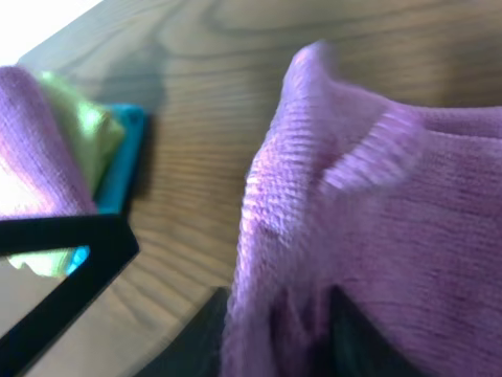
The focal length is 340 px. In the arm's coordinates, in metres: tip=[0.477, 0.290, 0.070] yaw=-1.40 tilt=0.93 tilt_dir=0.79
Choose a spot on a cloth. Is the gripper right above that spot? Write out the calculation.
Cloth: at (434, 208)
Spot straight below the gripper: (273, 311)
Offset right in the image ≈ 0.032 m
Offset up in the image ≈ 0.036 m
Image right, in the arm's axes = (cos(yaw), sin(yaw)) = (cos(-1.40), sin(-1.40)) = (0.170, -0.985)
Image up, in the arm's axes = (-sin(yaw), cos(yaw)) = (0.985, 0.170)
Move = offset right · image right + offset up · image up = 0.032 · (0.170, -0.985) + 0.036 · (0.985, 0.170) = (0.041, -0.025) m
Goal = tip + move = (0.477, 0.290) + (0.041, -0.025) = (0.518, 0.265) m
Distance to move = √(0.041² + (-0.025)²) = 0.048 m
Lined up (within 0.02 m)? 0.048 ≥ 0.02, so no
